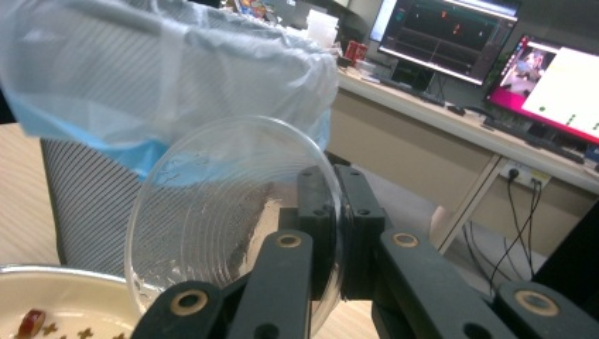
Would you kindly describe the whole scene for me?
A black gripper is holding a clear, round, ridged object near a bin with a translucent liner. At the lower left is part of a cream-coloured dish with small brown markings and a reddish-brown item in it. Behind them is a desk with two lit monitors, and some black cables hang below it.
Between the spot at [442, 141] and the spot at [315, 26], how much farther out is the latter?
0.43 metres.
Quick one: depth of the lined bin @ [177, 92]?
Looks like 0.16 metres.
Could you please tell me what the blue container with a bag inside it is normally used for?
It is normally used for collecting rubbish.
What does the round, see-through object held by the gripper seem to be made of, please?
Clear plastic
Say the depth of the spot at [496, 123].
Close to 1.52 metres.
